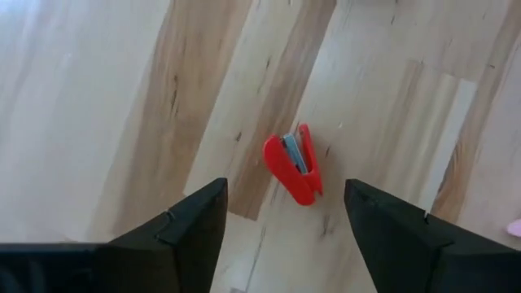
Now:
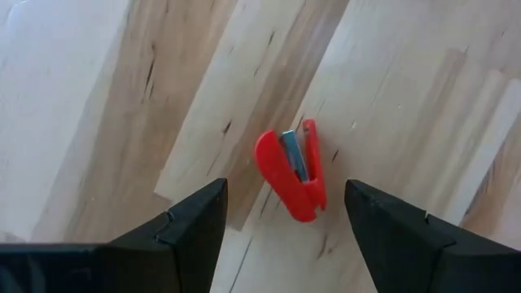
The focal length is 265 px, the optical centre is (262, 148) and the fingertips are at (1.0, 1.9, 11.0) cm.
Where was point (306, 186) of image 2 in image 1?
[305, 176]
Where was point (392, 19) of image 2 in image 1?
[362, 39]
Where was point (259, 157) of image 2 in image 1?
[266, 157]
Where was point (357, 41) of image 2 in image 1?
[337, 58]
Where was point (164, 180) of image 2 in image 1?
[191, 182]
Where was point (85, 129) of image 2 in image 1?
[125, 146]
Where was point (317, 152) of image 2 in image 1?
[311, 149]
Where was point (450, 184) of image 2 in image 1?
[422, 171]
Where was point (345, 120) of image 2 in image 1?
[333, 122]
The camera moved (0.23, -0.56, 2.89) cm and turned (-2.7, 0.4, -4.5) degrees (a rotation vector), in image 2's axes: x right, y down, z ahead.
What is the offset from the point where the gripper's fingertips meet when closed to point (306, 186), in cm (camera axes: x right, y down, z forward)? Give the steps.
Match in image 1: (305, 176)
Lens distortion: small
Corrected for the turn = (305, 176) rotated by (2.7, -0.4, 4.5) degrees = (301, 167)
Parallax in y = 167 - 186 = -19 px
Pixels from centre = 167 - 148 = 19 px
Depth = (focal length × move down - pixels from centre × move ahead) / parallax = (265 × (-0.56) - 19 × 2.89) / (-19) = (-148.4 - 54.91) / (-19) = -203.31 / (-19) = 10.7 cm
Right of the camera = (x - centre x) × depth / focal length = (306 - 262) × 10.7 / 265 = 1.8 cm
Down from the camera = (y - centre y) × depth / focal length = (186 - 148) × 10.7 / 265 = 1.5 cm
From the fingertips = (right, down, depth) - fingertips = (1.8, 1.5, 10.7) - (1.0, 1.9, 11.0) = (0.8, -0.4, -0.3) cm
Would the fingertips close on that exact spot? yes
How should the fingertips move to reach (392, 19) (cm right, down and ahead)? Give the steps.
Match in image 1: (362, 39)
Lens distortion: small
Corrected for the turn = (362, 39) rotated by (2.7, -0.4, 4.5) degrees = (371, 33)
Parallax in x = 371 - 392 = -21 px
Pixels from centre = 371 - 262 = 109 px
Depth = (focal length × move right - pixels from centre × move ahead) / parallax = (265 × 0.23 - 109 × 2.89) / (-21) = (60.95 - 315.01) / (-21) = -254.06 / (-21) = 12.1 cm
Right of the camera ≈ 6.1 cm
Down from the camera ≈ -6.0 cm
From the fingertips = (right, down, depth) - fingertips = (6.1, -6.0, 12.1) - (1.0, 1.9, 11.0) = (5.1, -7.9, 1.1) cm
Would the fingertips close on that exact spot? no
